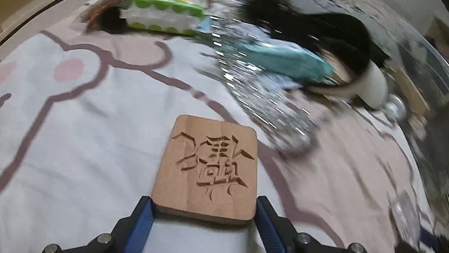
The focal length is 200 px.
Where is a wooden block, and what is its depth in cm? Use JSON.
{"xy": [206, 178], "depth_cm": 11.7}
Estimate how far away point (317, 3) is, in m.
0.458
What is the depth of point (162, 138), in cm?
15.1
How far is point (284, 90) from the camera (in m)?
0.212
